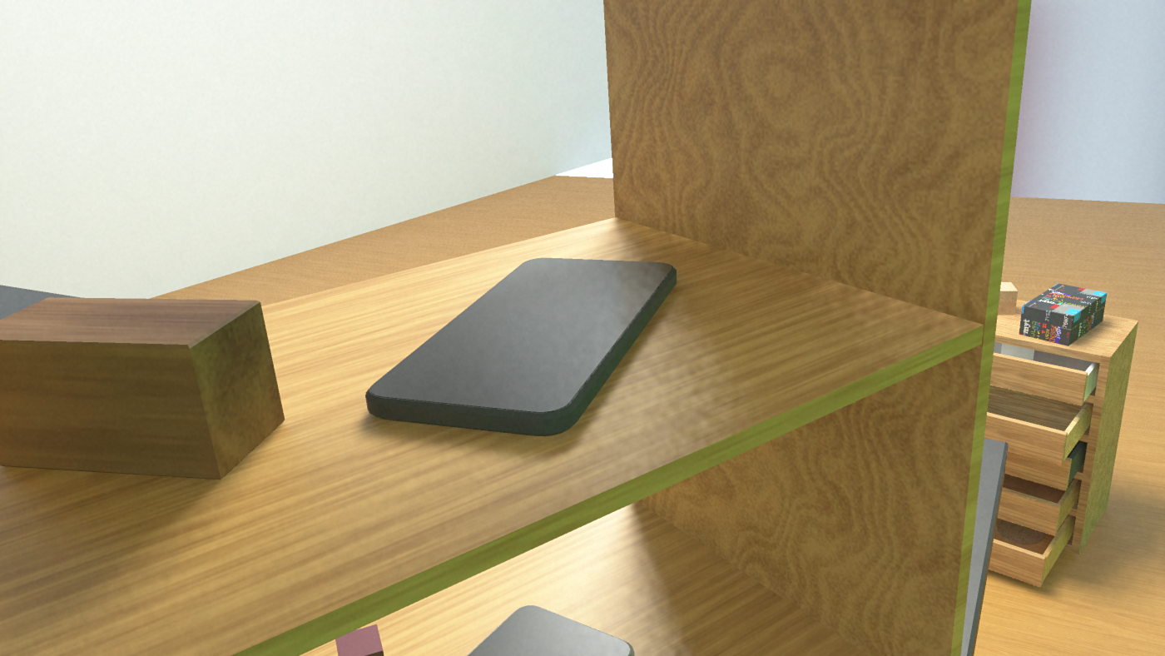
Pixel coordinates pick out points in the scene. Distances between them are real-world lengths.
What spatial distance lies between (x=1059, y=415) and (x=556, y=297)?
5.669 feet

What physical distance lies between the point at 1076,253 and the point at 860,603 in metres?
3.555

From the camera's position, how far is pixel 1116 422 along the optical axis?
1848 millimetres

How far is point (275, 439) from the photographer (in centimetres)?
29.5

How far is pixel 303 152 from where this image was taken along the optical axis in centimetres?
413.7

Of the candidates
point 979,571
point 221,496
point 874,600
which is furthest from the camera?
point 979,571

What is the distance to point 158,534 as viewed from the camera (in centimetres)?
24.8

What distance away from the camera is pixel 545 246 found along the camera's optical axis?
47.5 cm

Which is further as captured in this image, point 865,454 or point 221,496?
point 865,454

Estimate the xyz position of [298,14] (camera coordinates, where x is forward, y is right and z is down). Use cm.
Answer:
(398.7, -123.1, -135.7)

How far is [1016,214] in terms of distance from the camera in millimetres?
4041

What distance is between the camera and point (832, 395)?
301 millimetres

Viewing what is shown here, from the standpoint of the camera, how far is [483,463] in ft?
0.890

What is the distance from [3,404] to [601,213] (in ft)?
14.083

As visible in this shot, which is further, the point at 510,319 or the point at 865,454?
the point at 865,454

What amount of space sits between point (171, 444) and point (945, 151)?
280 millimetres

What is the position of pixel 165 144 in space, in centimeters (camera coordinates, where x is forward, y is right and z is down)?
(366.8, -166.3, -73.1)
